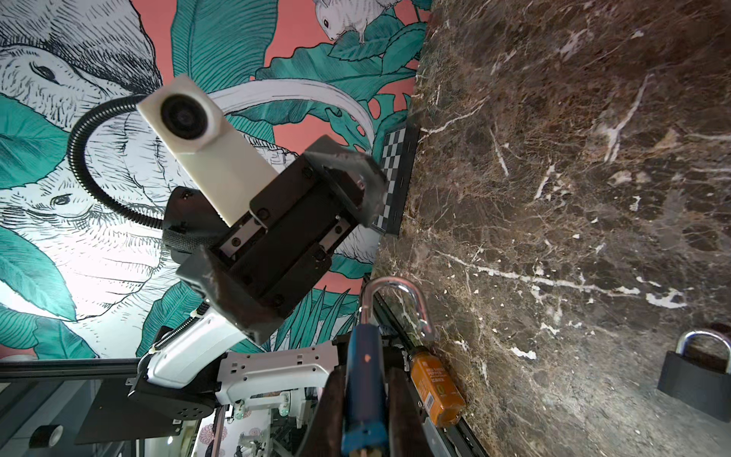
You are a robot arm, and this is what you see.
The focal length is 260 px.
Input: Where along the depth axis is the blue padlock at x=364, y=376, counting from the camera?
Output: ~3.2 inches
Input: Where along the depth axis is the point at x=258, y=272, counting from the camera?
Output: ~6.9 inches
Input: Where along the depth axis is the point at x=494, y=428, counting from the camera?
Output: ~12.6 inches
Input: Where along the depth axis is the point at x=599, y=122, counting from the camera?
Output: ~9.9 inches
